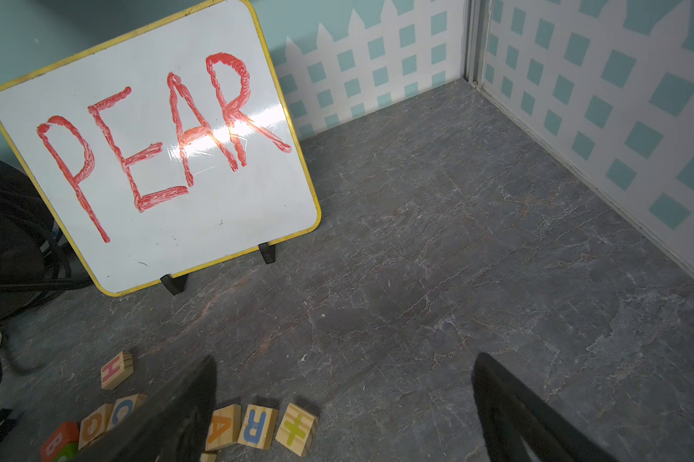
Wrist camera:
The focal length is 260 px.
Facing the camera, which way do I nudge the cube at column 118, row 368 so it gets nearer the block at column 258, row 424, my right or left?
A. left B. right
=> A
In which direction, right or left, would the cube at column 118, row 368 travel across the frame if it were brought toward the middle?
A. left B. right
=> B
